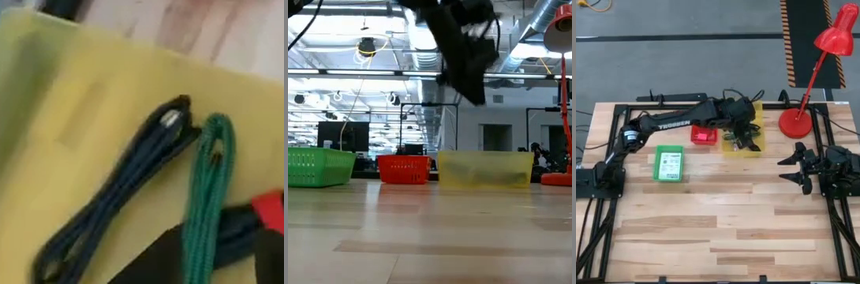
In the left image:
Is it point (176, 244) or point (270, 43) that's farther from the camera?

Point (270, 43)

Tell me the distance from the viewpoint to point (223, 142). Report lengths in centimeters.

26 cm

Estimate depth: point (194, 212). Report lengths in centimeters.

24 cm

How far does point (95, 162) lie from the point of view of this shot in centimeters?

30 cm

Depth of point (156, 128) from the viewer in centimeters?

27 cm

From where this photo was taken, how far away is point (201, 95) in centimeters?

26 cm

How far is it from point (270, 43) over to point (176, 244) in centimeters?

23 cm

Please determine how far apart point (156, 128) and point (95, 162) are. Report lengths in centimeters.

6 cm

